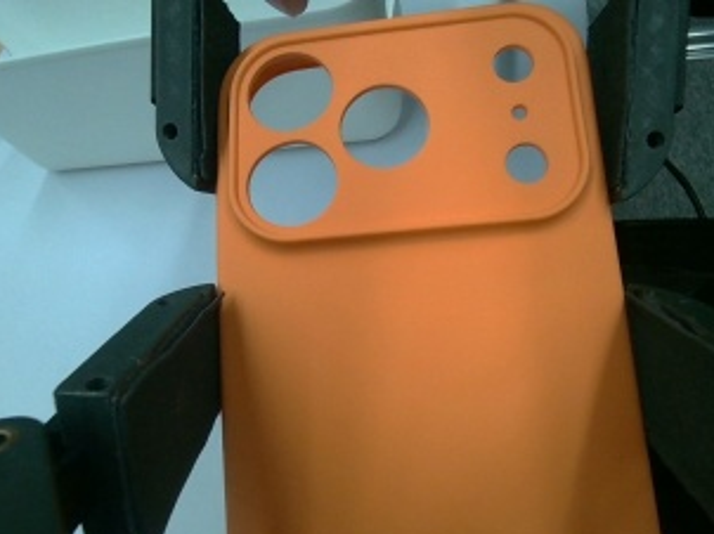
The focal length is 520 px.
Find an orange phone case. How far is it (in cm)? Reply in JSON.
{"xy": [436, 445], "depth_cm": 8.1}
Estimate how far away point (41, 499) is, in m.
0.05
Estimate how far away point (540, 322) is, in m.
0.08
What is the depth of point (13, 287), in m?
0.33
